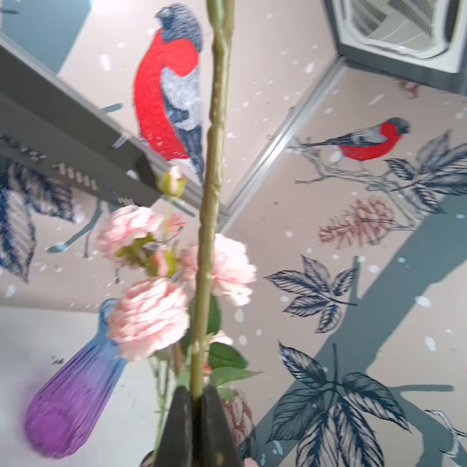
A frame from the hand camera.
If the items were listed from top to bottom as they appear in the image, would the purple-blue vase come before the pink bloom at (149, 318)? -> no
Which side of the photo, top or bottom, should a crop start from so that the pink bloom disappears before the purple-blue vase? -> top
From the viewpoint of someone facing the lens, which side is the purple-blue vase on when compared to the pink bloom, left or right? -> right
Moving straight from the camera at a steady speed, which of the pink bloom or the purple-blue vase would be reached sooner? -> the pink bloom
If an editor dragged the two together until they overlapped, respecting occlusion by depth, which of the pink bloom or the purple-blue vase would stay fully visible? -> the pink bloom
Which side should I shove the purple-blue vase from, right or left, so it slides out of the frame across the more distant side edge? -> left
